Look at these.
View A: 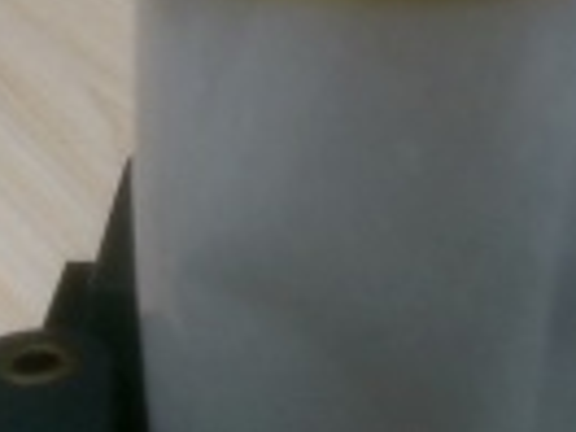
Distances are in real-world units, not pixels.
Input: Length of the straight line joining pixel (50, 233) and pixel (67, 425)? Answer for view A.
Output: Approximately 17.5 cm
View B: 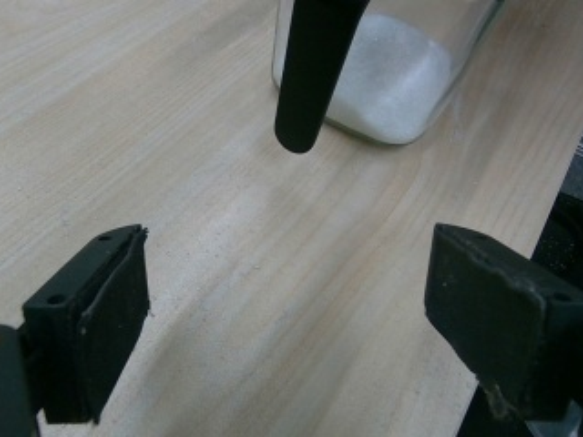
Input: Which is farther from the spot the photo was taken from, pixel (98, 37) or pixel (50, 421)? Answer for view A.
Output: Pixel (98, 37)
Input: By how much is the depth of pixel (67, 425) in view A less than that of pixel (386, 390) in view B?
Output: 5.0 cm
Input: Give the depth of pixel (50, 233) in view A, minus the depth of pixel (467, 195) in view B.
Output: 7.5 cm
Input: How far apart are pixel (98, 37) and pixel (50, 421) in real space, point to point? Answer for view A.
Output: Approximately 26.3 cm
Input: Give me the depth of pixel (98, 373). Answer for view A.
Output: Approximately 7.7 cm
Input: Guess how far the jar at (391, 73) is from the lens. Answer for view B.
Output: Approximately 14.2 cm
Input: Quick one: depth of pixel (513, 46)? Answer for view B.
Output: Approximately 22.4 cm
